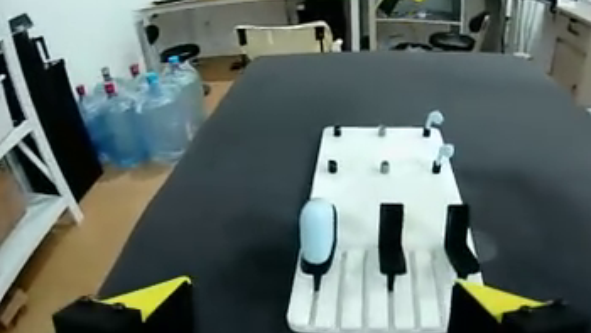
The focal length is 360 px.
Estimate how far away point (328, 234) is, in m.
0.271
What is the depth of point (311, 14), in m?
2.510
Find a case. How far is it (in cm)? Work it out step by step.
Position in the image: (319, 232)
Opposite edges: (318, 198), (318, 276)
Span in pixels = 276 - 198 = 78 px
Actual span ≈ 6.0 cm
Distance from the camera = focal length * actual span / span in pixels = 360 * 6.0 / 78 = 27.7 cm
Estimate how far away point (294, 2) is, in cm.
277.3
